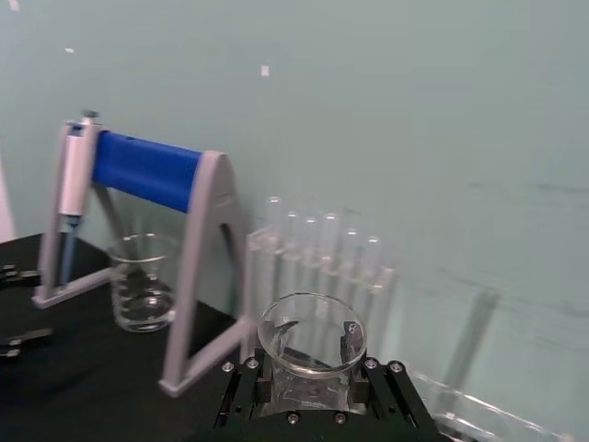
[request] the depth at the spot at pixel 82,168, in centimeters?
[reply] 46.4 centimetres
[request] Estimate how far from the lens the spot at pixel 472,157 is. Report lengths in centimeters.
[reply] 32.4 centimetres
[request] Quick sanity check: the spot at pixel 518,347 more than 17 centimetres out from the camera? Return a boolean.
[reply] true
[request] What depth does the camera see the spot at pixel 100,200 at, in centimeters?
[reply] 57.5 centimetres
